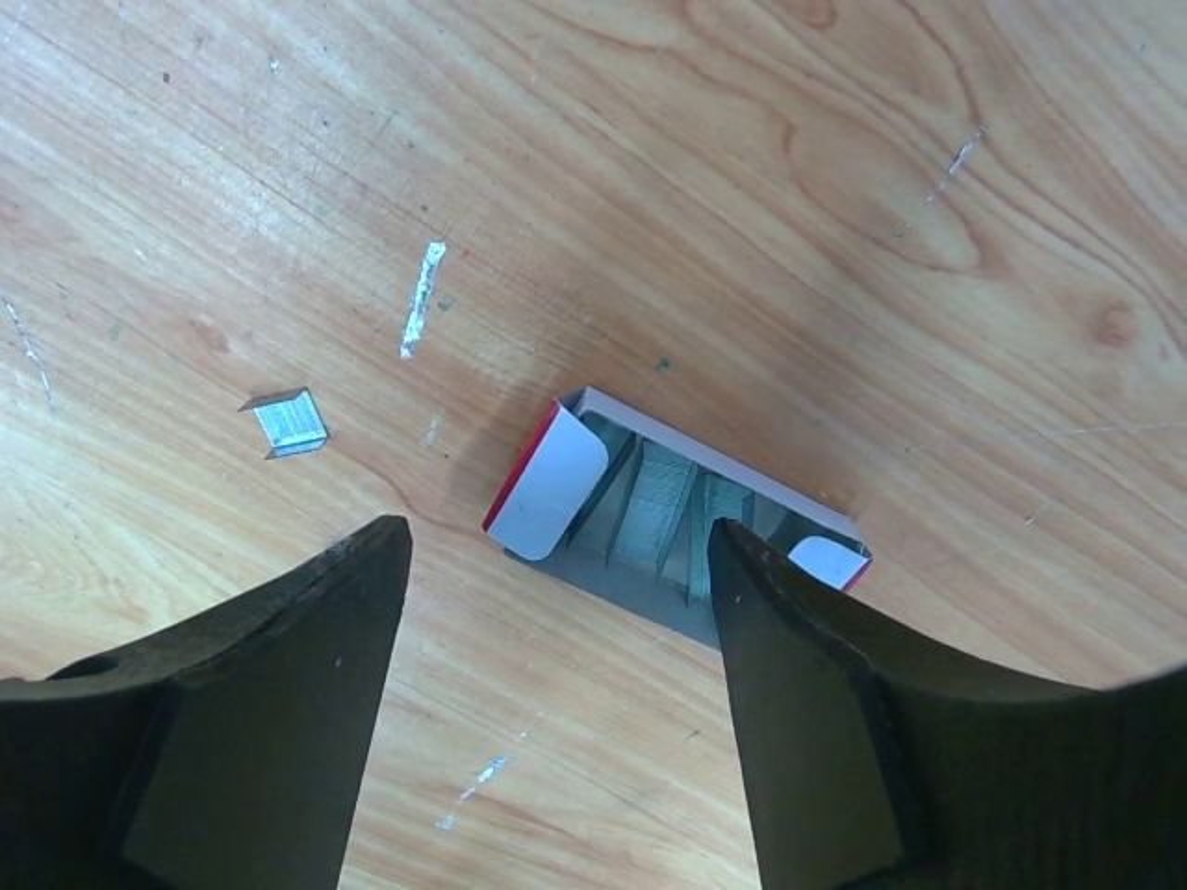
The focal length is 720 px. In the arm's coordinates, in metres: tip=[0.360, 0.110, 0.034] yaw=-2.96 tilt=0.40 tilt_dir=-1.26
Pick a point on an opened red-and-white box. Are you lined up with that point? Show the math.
Opened red-and-white box: at (690, 525)
Where the gripper would land: (556, 534)
Offset right in the picture ≈ 0.028 m
Offset up in the picture ≈ -0.004 m
Picture right, in the arm's axes = (cos(yaw), sin(yaw)) = (cos(-2.96), sin(-2.96)) = (-0.984, -0.181)
Picture up, in the arm's axes = (-sin(yaw), cos(yaw)) = (0.181, -0.984)
Move = offset right × picture right + offset up × picture up = 0.028 × (-0.984, -0.181) + (-0.004) × (0.181, -0.984) = (-0.028, -0.001) m
New position = tip + move = (0.360, 0.110) + (-0.028, -0.001) = (0.332, 0.109) m
Length of the move = √((-0.028)² + (-0.001)²) = 0.028 m
Lined up (within 0.02 m)? 0.028 ≥ 0.02, so no
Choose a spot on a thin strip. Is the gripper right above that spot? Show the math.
Thin strip: at (423, 297)
Where the gripper would land: (556, 534)
Offset right in the picture ≈ -0.028 m
Offset up in the picture ≈ 0.045 m
Picture right, in the arm's axes = (cos(yaw), sin(yaw)) = (cos(-2.96), sin(-2.96)) = (-0.984, -0.181)
Picture up, in the arm's axes = (-sin(yaw), cos(yaw)) = (0.181, -0.984)
Move = offset right × picture right + offset up × picture up = -0.028 × (-0.984, -0.181) + 0.045 × (0.181, -0.984) = (0.036, -0.039) m
New position = tip + move = (0.360, 0.110) + (0.036, -0.039) = (0.396, 0.071) m
Length of the move = √(0.036² + (-0.039)²) = 0.053 m
Lined up (within 0.02 m)? 0.053 ≥ 0.02, so no
